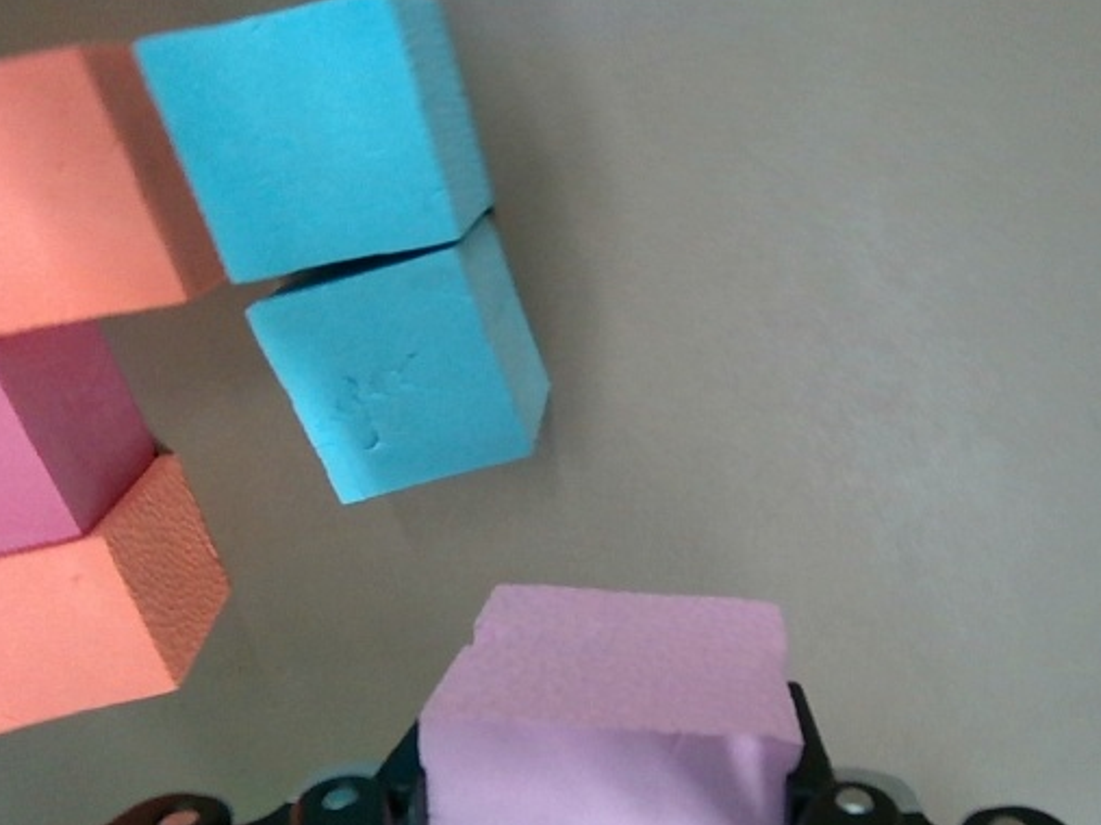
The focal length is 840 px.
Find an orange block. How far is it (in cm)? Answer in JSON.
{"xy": [87, 216], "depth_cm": 20.5}
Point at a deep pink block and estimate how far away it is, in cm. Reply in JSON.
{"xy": [64, 443], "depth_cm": 24.4}
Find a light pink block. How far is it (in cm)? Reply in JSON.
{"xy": [613, 743], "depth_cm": 13.1}
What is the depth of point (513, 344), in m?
0.248
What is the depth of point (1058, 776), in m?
0.379
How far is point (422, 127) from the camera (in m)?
0.199
